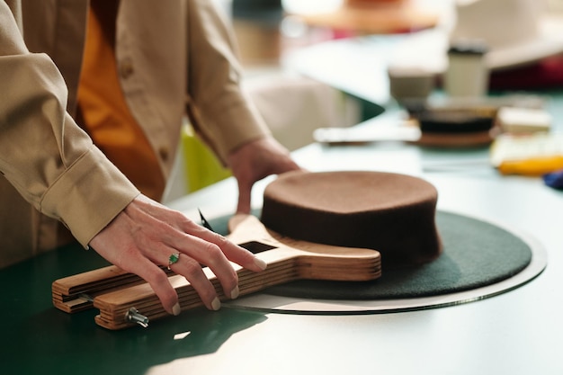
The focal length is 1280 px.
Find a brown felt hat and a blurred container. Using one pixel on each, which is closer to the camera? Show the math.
Brown felt hat: pixel (358, 212), depth ≈ 127.5 cm
Blurred container: pixel (467, 70), depth ≈ 227.9 cm
Depths: 127.5 < 227.9
Answer: brown felt hat
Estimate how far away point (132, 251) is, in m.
1.166
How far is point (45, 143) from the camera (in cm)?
118.0
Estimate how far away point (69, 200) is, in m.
1.187
